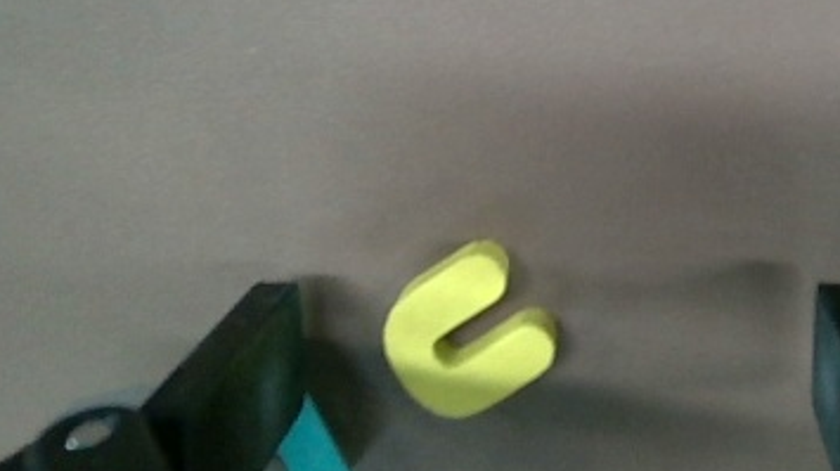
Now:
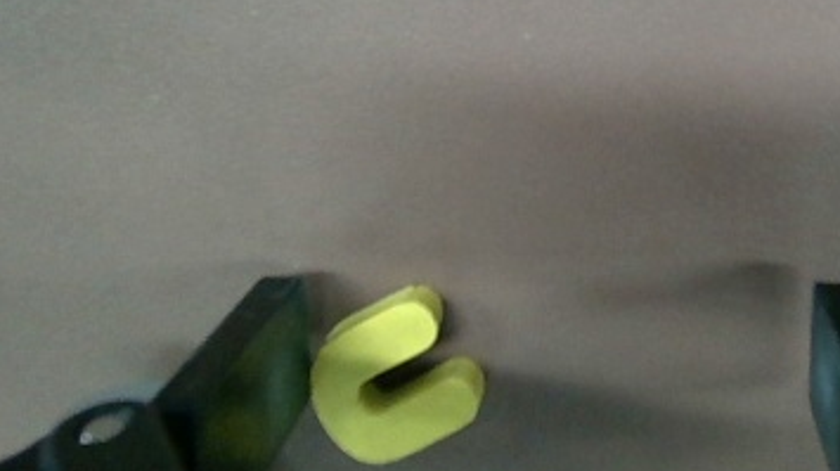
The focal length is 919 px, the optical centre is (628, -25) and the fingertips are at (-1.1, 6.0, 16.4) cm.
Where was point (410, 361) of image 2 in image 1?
[481, 313]
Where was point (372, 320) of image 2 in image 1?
[440, 276]
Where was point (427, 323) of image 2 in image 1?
[495, 275]
